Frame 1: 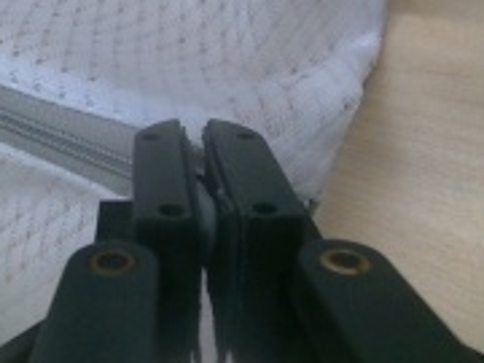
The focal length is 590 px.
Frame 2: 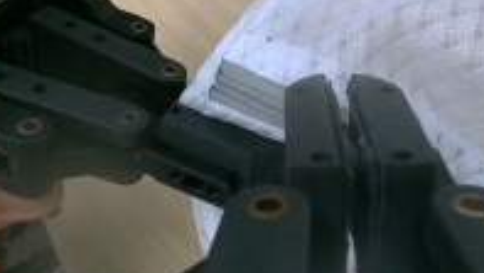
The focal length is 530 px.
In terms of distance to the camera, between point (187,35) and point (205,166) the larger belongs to point (187,35).
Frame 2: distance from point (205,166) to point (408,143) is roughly 58 millimetres
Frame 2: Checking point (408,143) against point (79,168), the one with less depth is point (408,143).
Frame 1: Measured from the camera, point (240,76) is 141 millimetres away.
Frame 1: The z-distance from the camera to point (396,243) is 144 millimetres.
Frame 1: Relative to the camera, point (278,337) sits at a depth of 81 millimetres.
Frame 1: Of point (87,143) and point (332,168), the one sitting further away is point (332,168).
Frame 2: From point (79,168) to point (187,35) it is 160 millimetres.
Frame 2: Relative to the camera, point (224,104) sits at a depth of 116 millimetres.
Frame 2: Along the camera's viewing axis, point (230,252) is 63 millimetres out.
